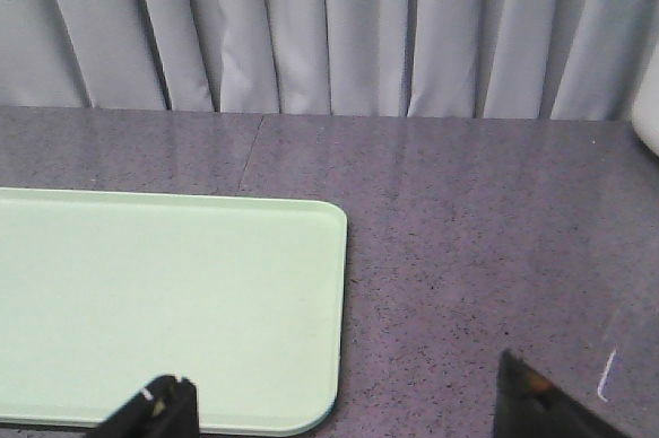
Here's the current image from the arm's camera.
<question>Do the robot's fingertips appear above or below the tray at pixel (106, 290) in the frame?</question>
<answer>below</answer>
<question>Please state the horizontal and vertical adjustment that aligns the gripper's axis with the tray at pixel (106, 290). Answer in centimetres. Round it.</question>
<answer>left: 18 centimetres; down: 11 centimetres</answer>
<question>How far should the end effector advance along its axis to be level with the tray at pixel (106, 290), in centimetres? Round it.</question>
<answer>30 centimetres</answer>
